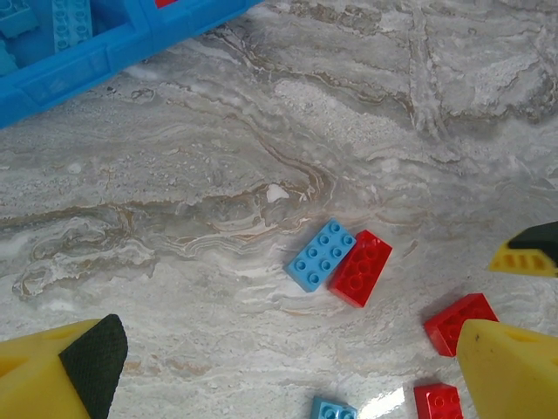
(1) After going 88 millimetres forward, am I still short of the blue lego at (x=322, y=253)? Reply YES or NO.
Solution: YES
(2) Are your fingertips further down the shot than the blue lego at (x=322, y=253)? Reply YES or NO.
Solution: YES
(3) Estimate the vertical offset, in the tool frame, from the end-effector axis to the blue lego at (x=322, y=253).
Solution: down 95 millimetres
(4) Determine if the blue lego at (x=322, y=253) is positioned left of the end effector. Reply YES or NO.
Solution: NO
